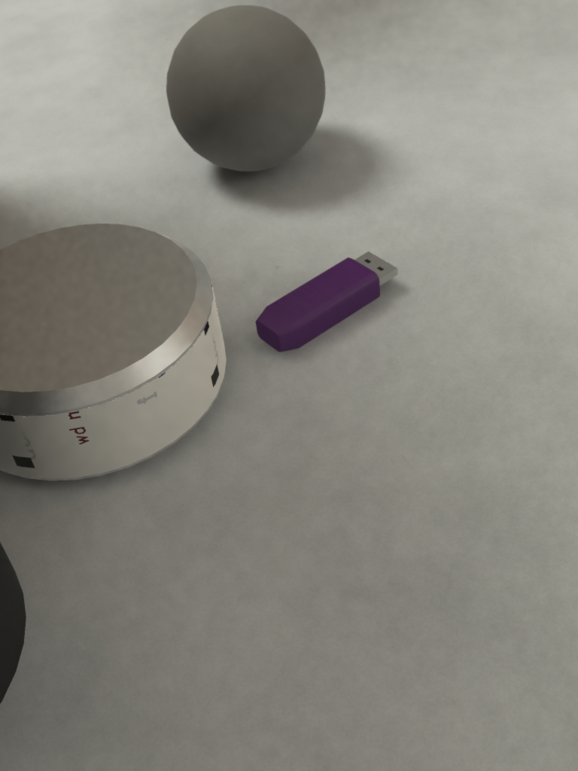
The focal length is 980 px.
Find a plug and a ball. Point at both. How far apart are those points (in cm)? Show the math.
Plug: pixel (323, 302), depth ≈ 31.1 cm
Ball: pixel (245, 88), depth ≈ 34.8 cm
Offset in the image plane ≈ 8.3 cm
Depth offset = 34.8 - 31.1 = 3.7 cm
Distance = √(offset in the image plane² + depth offset²) = √(8.3² + 3.7²) = 9.1 cm
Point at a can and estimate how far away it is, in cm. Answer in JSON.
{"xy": [102, 349], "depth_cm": 26.7}
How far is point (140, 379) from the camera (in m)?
0.261
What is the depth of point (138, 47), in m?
0.489
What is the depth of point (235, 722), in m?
0.222
